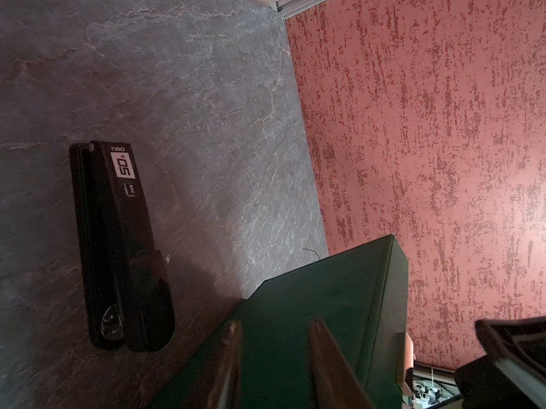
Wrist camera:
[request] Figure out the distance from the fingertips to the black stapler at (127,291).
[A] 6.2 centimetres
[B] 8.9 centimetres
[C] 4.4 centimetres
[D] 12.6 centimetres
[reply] [D]
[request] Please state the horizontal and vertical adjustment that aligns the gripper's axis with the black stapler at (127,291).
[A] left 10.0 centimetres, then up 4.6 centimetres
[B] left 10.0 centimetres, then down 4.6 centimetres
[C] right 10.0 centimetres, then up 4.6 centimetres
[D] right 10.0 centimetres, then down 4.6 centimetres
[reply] [B]
